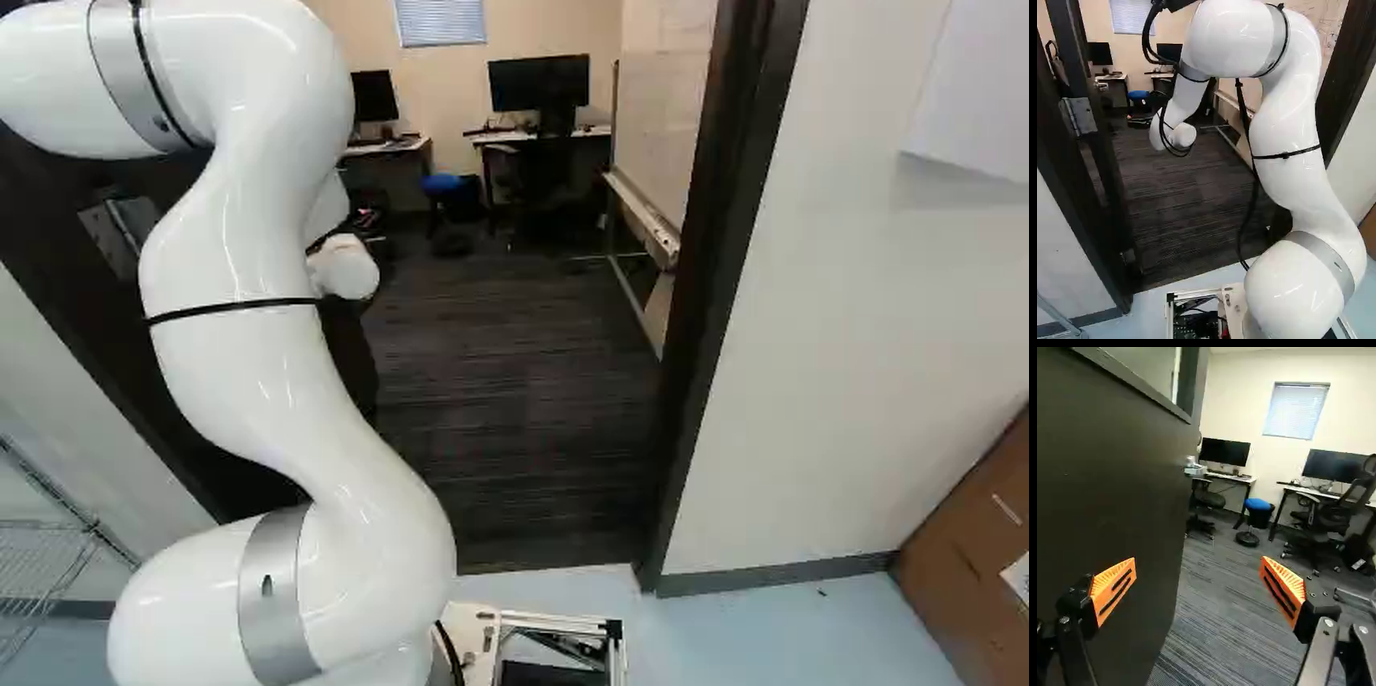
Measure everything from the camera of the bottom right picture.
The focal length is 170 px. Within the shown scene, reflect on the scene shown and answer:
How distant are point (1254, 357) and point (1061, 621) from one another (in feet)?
11.47

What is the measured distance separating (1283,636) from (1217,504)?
1.39 m

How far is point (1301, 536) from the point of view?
2.79 m

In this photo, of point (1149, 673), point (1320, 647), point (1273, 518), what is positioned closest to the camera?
point (1320, 647)

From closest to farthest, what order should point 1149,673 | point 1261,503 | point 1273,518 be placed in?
point 1149,673
point 1261,503
point 1273,518

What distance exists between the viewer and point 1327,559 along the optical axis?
7.598ft

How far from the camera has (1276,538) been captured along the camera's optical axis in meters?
2.70

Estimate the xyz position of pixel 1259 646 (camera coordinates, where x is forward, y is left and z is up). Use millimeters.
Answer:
(1046, -333, -822)

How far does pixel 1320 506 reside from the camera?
1824 mm

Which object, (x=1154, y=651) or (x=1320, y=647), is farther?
(x=1154, y=651)

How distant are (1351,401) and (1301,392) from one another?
2.022 feet

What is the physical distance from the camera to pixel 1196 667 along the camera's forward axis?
0.86 meters

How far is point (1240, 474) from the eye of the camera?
10.006 ft

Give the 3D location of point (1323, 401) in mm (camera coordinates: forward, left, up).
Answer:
(2402, -1555, 1532)

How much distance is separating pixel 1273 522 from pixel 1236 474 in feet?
3.51

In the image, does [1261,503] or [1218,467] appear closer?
[1261,503]

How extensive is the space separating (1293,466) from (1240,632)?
2484 mm

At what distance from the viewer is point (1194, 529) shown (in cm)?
248.9

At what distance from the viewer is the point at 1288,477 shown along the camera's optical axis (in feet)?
9.13

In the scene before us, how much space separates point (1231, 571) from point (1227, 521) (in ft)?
4.60

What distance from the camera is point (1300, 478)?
2722 millimetres

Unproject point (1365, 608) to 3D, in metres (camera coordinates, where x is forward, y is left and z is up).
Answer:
(1.533, -1.415, -0.825)
